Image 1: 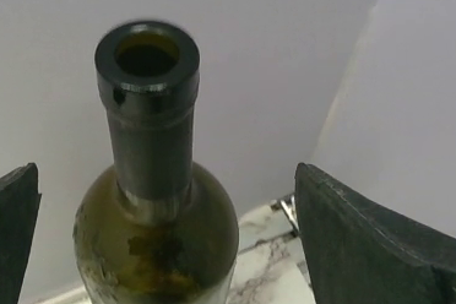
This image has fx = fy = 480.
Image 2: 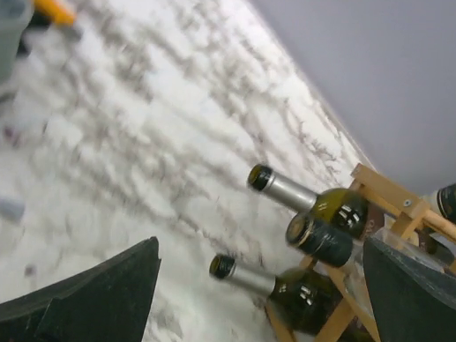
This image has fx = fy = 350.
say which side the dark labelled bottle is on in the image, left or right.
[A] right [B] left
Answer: [A]
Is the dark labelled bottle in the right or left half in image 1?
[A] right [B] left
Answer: [B]
